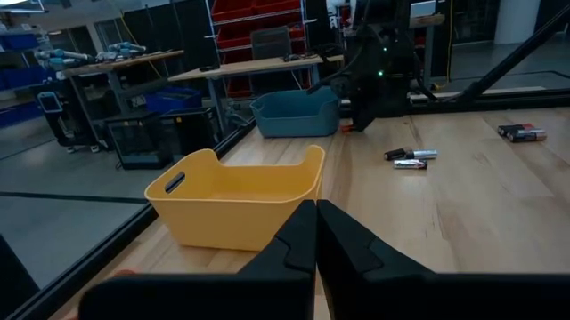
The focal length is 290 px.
Suppose a camera move to centre the battery at (x=412, y=164) is too large. Which side of centre will the battery at (x=412, y=164) end up on, left or right?
left
Which side edge, right or left, would the battery at (x=412, y=164) leave the frame through if it took the shortest horizontal path out?
right
